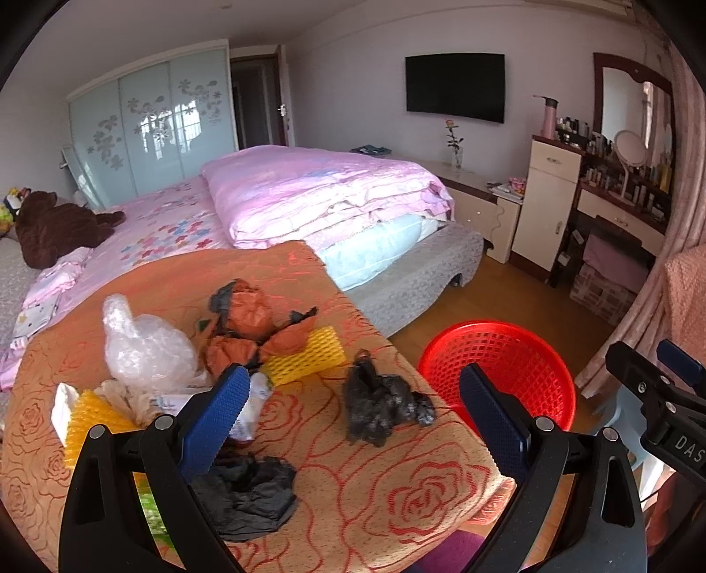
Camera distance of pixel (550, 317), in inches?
42.8 inches
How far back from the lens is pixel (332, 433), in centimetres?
19.1 centimetres
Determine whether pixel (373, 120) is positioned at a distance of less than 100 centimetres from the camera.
No
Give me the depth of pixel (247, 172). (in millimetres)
1024 millimetres
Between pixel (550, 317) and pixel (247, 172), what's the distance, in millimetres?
1562 millimetres
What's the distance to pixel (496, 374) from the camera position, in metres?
0.367 metres
